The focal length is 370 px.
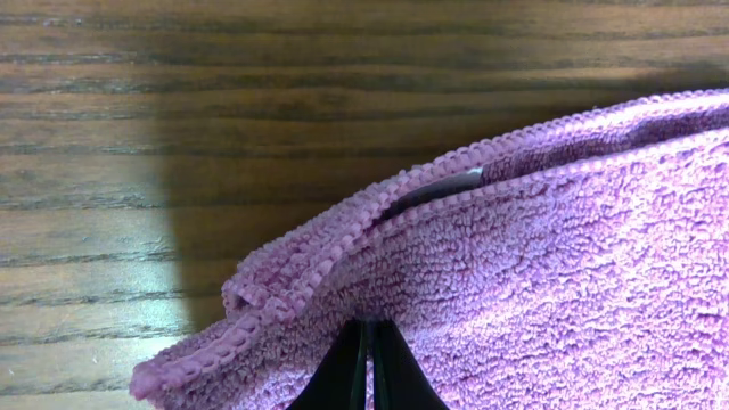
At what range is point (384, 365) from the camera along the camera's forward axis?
69 mm

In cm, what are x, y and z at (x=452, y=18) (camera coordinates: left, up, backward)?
(-1.8, 4.1, -8.0)

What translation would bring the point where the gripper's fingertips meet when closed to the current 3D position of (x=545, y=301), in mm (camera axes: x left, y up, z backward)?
(-48, 8, -3)

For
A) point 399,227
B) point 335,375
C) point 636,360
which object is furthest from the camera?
point 636,360

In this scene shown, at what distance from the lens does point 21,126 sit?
0.232 ft

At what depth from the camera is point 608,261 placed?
9.9cm

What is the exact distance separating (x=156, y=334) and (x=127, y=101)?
5.4cm

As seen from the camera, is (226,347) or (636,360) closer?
(226,347)

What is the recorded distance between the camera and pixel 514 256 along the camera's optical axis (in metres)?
0.093

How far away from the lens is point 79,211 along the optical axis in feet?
0.253

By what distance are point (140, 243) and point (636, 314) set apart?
0.435 ft

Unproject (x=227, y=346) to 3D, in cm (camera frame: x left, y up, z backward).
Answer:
(2.8, -2.8, -7.4)

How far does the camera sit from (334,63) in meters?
0.078

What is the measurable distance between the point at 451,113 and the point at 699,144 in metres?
0.066

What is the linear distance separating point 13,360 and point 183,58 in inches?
3.12

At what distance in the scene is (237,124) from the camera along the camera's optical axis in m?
0.078

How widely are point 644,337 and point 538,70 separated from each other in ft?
0.282

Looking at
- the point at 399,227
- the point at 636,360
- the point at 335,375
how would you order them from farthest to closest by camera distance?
the point at 636,360, the point at 399,227, the point at 335,375

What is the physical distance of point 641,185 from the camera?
0.308 feet

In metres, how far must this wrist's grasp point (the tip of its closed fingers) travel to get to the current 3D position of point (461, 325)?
0.025

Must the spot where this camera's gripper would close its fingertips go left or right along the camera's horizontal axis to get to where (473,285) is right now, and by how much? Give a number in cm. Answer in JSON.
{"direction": "right", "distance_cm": 2.7}

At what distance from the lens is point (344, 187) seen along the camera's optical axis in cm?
8.7

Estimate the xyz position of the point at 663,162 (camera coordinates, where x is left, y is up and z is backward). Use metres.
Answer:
(-0.075, 0.011, -0.093)

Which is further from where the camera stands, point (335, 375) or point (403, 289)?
point (403, 289)

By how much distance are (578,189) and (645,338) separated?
0.057m

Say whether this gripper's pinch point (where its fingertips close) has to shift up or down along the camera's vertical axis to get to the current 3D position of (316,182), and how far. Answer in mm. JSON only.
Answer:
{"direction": "up", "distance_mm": 39}
